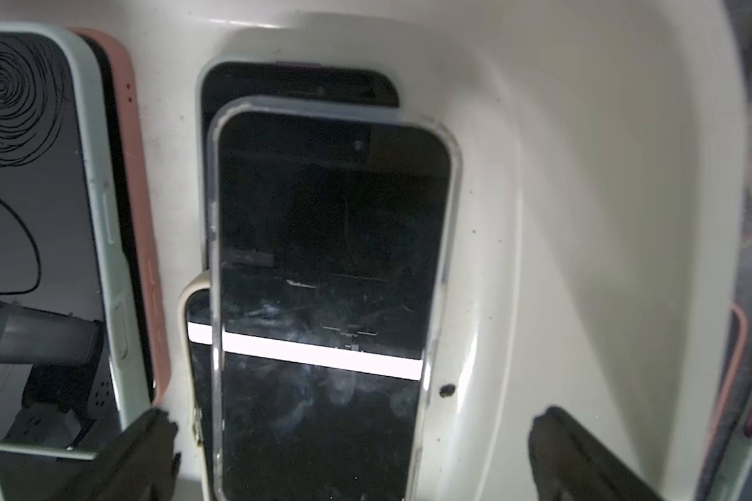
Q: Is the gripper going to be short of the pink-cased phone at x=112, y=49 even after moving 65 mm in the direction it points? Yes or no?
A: yes
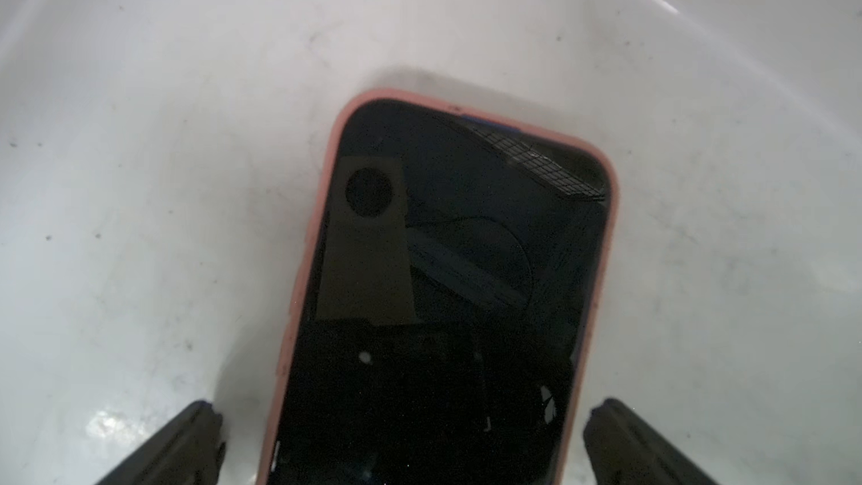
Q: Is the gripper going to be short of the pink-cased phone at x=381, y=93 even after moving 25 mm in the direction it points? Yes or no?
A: yes
